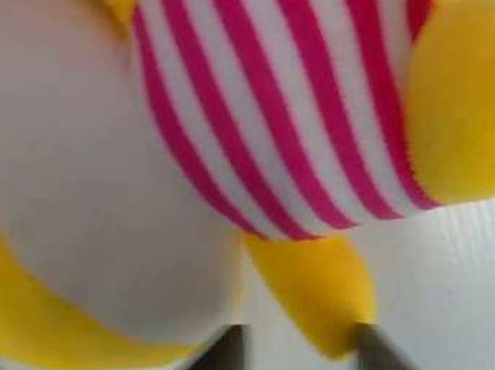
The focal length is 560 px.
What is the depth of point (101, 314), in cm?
13.9
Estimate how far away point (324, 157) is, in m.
0.122
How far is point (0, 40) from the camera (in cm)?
11.5
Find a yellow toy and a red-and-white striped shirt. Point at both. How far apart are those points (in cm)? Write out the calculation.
Yellow toy: at (270, 86), depth ≈ 11.7 cm
Red-and-white striped shirt: at (277, 30), depth ≈ 11.2 cm
Offset across the image ≈ 1.0 cm
Depth offset = 11.7 - 11.2 = 0.5 cm
Distance = sqrt(offset across the image^2 + depth offset^2) = sqrt(1.0^2 + 0.5^2) = 1.1 cm
